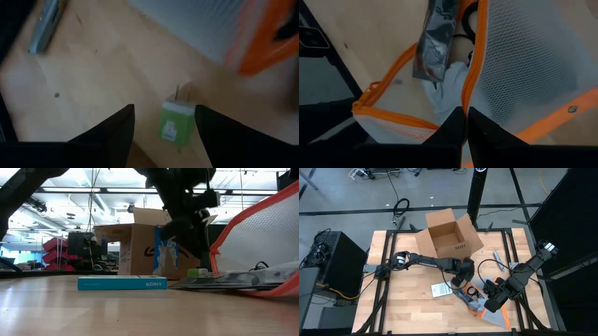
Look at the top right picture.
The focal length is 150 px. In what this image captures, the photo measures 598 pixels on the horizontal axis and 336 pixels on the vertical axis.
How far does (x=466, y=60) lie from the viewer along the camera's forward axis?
24.5cm

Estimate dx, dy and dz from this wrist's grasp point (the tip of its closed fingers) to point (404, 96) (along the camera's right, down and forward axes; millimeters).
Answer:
(-93, 2, 165)

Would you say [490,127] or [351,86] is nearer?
[490,127]

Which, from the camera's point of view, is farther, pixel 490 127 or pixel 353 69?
pixel 353 69

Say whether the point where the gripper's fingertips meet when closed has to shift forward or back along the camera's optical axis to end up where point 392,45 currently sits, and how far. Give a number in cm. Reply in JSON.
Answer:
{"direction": "forward", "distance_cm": 15.5}

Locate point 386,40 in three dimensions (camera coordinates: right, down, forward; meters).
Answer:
(-0.112, -0.078, 0.265)

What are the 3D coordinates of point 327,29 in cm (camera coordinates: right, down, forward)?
(-23.0, -10.4, 28.1)

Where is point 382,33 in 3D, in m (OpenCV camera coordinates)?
(-0.118, -0.090, 0.264)

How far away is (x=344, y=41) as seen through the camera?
27.9 centimetres

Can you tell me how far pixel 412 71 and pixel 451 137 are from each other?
0.700ft

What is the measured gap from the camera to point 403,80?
26.9 cm

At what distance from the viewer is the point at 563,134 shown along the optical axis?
9.35 inches

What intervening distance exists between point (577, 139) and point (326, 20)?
0.480 m

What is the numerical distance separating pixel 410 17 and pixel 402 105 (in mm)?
153

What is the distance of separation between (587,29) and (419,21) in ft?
0.818

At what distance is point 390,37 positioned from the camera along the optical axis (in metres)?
0.263

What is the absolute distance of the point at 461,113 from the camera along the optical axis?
0.291 ft

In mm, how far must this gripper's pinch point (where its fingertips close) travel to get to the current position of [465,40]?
159

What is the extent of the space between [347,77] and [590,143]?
1.422ft

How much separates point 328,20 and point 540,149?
371mm

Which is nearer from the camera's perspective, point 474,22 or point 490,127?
point 490,127

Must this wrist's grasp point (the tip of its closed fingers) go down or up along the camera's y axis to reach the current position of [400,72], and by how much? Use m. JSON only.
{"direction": "up", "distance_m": 0.040}

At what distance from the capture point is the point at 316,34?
26.4 centimetres

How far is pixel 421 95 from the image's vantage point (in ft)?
0.882

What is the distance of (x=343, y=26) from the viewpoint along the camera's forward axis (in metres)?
0.274
